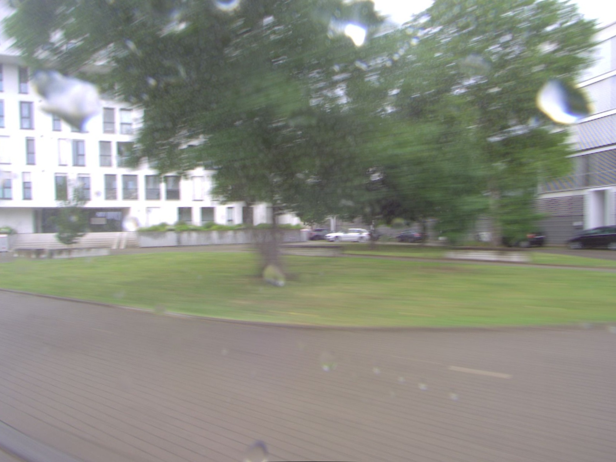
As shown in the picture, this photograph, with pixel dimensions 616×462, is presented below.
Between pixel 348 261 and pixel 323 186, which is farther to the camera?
pixel 348 261

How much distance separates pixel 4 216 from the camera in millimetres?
33986

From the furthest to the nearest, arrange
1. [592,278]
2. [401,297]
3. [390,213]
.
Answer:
1. [390,213]
2. [592,278]
3. [401,297]

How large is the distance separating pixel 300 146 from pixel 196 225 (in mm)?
28816

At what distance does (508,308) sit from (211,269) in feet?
30.8

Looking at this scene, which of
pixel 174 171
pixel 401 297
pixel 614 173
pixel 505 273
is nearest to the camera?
pixel 401 297

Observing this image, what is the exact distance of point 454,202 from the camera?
11.2 meters

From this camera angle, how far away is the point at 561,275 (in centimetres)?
977

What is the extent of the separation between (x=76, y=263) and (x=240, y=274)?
377 inches

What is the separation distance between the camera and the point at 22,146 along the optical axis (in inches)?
1291

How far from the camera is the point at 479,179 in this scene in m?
11.4

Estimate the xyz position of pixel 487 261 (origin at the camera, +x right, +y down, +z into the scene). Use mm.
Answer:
(6925, 1142, 14547)

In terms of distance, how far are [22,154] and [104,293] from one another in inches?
1277

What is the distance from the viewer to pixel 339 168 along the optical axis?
865cm

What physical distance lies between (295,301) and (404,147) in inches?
129

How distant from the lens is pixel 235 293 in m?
8.11

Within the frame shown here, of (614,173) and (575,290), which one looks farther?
(614,173)

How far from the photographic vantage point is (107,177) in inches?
1437

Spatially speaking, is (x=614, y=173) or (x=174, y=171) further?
(x=614, y=173)

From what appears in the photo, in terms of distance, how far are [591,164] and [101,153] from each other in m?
40.6

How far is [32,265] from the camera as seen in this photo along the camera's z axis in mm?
15410

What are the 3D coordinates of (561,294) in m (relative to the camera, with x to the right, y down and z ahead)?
(4.87, 1.17, 7.21)

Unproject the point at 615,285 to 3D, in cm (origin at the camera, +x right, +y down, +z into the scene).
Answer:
(667, 113, 817)
